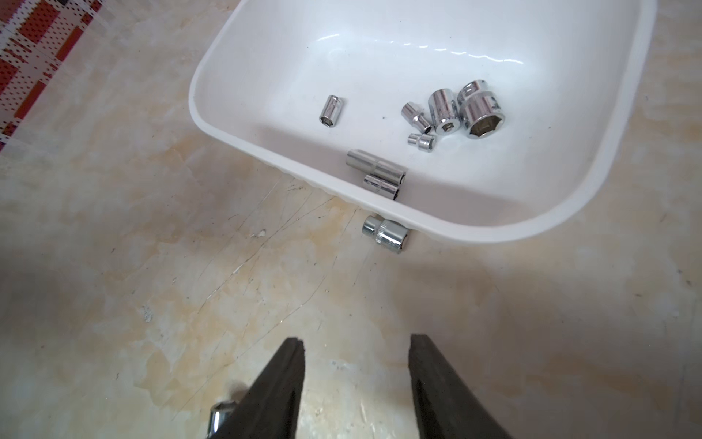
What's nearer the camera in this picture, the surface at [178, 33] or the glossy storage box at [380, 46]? The glossy storage box at [380, 46]
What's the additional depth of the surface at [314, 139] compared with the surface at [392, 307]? 5.4 centimeters
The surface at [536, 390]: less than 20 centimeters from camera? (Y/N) Y
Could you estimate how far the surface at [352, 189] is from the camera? 11.7 centimeters
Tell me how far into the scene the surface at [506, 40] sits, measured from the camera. 18.1 centimeters
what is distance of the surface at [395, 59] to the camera 21.5 centimeters
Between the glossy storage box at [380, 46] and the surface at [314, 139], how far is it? 10.1 centimeters
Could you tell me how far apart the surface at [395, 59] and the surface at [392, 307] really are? 19.1 centimeters
